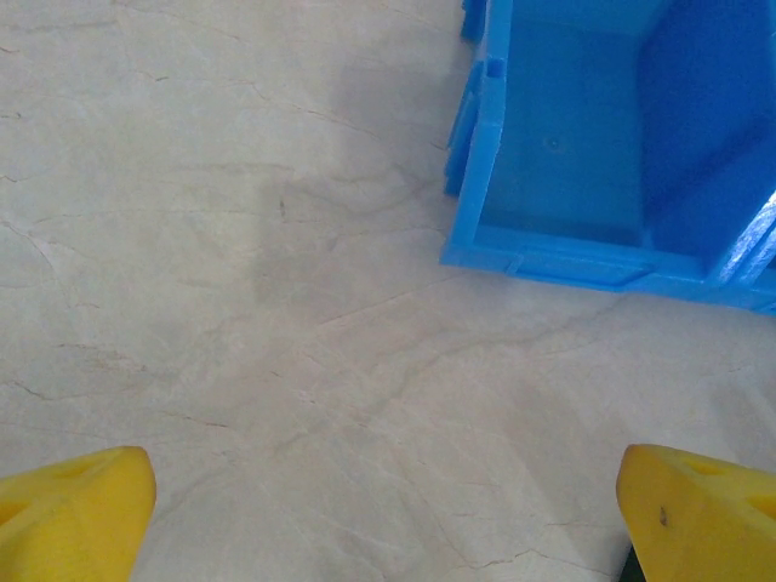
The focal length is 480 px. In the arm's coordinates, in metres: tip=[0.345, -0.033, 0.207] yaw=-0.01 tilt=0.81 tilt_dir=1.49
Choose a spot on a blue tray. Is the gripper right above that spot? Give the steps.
Blue tray: pixel (612, 160)
Spot straight below the gripper: (358, 467)
Gap right in the image ≈ 0.177 m
Gap up in the image ≈ 0.203 m
Image right, in the arm's axes = (cos(yaw), sin(yaw)) = (cos(-0.01), sin(-0.01)) = (1.000, -0.010)
Image up, in the arm's axes = (-sin(yaw), cos(yaw)) = (0.010, 1.000)
Move = gap right * image right + gap up * image up = 0.177 * (1.000, -0.010) + 0.203 * (0.010, 1.000) = (0.179, 0.201) m
Goal = tip + move = (0.345, -0.033) + (0.179, 0.201) = (0.524, 0.168) m
Distance to move = sqrt(0.179^2 + 0.201^2) = 0.269 m
Lined up (within 0.02 m)? 0.269 >= 0.02, so no
